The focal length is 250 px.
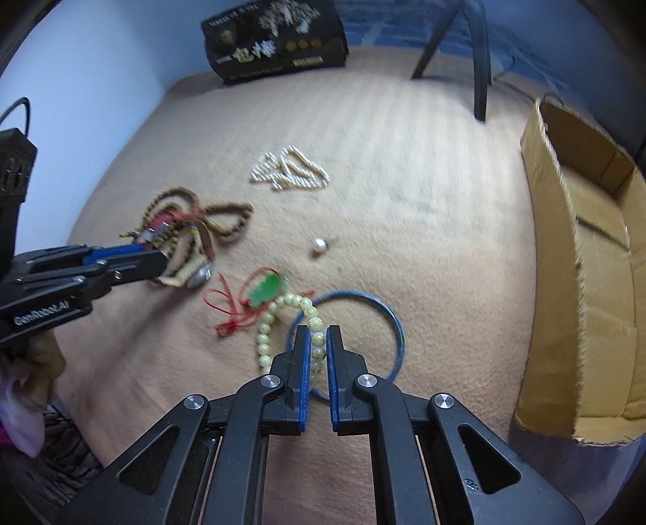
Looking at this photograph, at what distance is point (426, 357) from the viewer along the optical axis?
0.13 m

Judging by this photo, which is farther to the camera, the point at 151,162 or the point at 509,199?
the point at 151,162

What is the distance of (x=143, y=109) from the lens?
0.40 meters

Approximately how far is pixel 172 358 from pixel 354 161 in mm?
224

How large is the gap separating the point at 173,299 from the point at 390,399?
18.7 centimetres

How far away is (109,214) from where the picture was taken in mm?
281

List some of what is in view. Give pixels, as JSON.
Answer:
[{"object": "pale bracelet", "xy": [317, 323]}]

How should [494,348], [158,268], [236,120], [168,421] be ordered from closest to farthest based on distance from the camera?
[168,421], [494,348], [158,268], [236,120]

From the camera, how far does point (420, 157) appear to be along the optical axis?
188 millimetres

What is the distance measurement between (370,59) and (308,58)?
10.1 cm

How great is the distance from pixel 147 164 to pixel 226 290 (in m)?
0.30

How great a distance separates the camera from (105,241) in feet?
0.84

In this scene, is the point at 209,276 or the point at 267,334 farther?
the point at 209,276

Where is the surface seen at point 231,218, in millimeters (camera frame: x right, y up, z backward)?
(-75, 43, -204)

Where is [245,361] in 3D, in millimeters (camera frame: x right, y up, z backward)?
(-48, -62, -152)

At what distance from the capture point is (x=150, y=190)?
265mm

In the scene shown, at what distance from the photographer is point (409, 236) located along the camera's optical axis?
0.16 metres

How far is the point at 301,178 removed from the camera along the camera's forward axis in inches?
8.05
